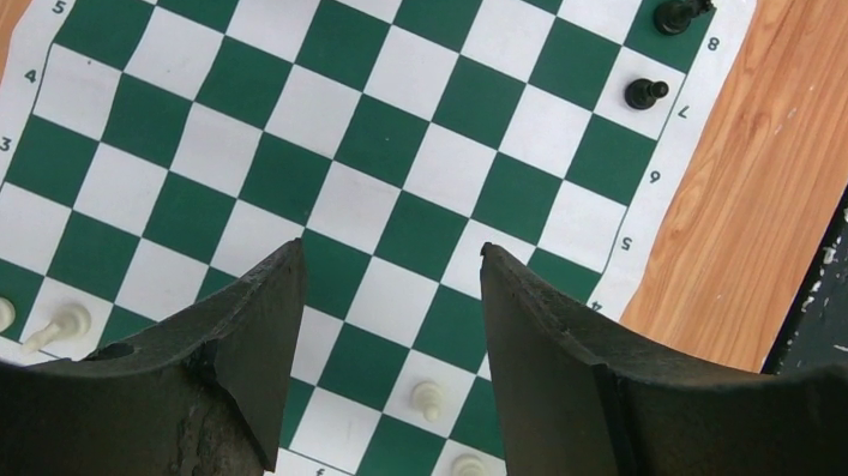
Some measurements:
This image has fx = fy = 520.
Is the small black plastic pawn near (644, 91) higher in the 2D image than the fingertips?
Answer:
yes
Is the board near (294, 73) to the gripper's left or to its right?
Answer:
left
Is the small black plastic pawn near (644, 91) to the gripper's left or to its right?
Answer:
right
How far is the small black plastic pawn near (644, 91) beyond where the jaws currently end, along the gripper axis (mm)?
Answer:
approximately 117 mm
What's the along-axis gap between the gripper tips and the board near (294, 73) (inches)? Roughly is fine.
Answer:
approximately 5 in
